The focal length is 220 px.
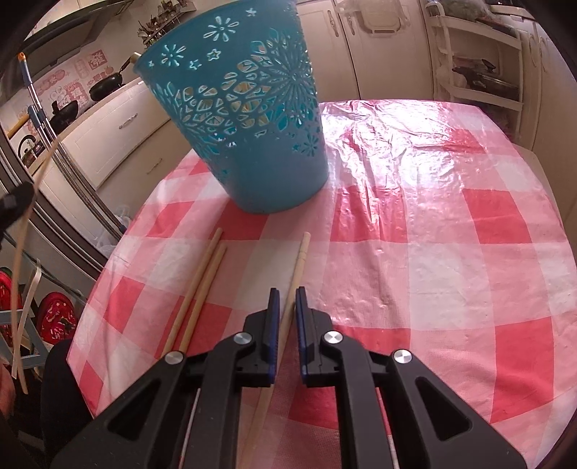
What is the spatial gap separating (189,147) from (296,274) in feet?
5.009

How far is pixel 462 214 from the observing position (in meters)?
0.125

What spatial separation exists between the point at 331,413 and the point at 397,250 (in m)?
0.103

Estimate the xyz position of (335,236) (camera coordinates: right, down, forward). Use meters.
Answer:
(0.033, -0.004, 0.152)

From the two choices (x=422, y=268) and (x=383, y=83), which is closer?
(x=422, y=268)

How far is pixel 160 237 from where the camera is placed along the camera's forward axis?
22.1cm

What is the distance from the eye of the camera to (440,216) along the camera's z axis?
0.132 m

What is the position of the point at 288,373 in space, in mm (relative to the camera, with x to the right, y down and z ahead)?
(0, 70, 104)

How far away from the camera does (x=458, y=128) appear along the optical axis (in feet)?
0.606

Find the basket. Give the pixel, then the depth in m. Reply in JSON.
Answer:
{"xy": [248, 119], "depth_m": 0.117}

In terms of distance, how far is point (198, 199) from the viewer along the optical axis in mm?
244

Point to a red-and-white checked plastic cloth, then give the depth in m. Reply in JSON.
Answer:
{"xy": [451, 234], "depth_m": 0.121}

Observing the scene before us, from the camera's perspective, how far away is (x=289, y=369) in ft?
0.345

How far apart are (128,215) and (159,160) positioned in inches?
18.90

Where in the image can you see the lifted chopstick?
(19,253)

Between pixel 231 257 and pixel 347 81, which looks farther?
pixel 347 81

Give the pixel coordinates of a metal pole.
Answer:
(64, 154)

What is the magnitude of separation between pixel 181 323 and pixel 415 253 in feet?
0.553

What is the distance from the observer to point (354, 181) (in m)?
0.181

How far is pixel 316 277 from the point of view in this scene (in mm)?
137

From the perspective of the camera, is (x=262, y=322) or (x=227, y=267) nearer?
(x=262, y=322)
